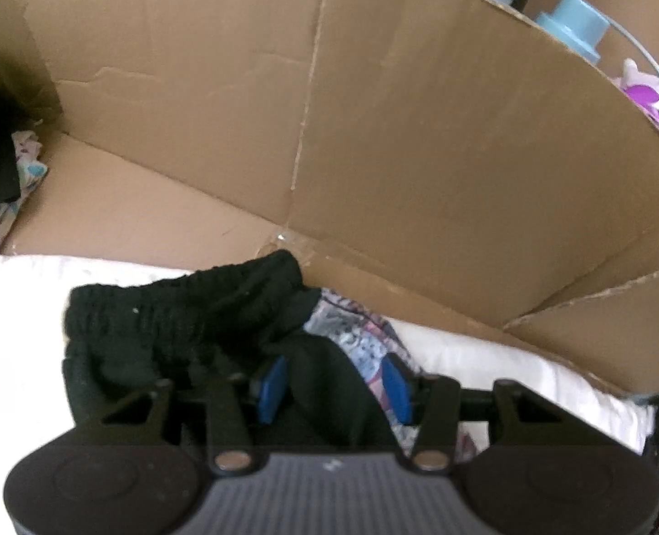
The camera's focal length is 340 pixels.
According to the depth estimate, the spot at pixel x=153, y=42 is 166 mm from the camera.
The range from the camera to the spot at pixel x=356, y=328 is 213 mm.
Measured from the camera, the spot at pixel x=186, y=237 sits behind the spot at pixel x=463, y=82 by 154 mm.
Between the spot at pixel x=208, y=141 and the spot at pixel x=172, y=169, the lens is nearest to the spot at pixel x=208, y=141.
